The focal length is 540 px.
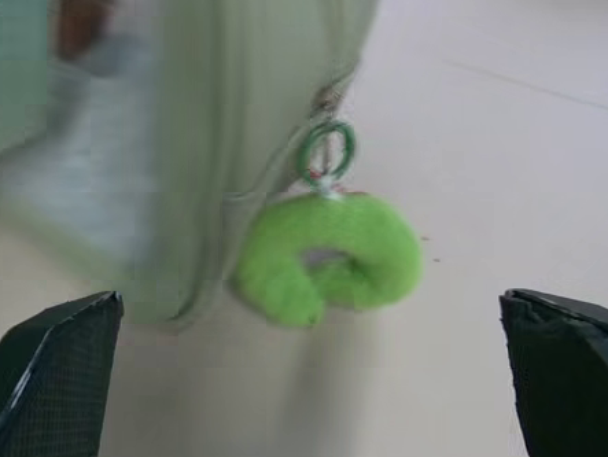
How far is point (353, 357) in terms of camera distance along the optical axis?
188mm

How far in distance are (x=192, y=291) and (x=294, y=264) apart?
0.04 metres

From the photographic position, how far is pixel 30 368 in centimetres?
6.3

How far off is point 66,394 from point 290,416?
110mm

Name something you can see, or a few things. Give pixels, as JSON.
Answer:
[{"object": "green plush keychain", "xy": [334, 254]}]

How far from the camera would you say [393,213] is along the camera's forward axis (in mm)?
178

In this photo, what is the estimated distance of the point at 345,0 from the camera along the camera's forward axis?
0.15 metres

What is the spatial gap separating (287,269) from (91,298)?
92mm

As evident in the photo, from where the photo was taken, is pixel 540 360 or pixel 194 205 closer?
pixel 540 360

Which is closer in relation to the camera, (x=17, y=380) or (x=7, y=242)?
(x=17, y=380)

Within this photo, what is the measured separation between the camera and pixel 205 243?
0.13 meters

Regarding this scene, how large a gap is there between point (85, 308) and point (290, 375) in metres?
0.11

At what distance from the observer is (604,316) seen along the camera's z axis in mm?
80

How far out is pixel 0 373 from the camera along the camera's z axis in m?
0.06

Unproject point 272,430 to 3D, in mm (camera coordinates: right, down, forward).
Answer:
(-10, 63, 166)

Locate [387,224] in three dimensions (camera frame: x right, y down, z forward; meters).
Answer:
(0.026, -0.001, 0.175)

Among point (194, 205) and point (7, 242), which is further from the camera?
point (7, 242)

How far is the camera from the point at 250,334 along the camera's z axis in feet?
0.61
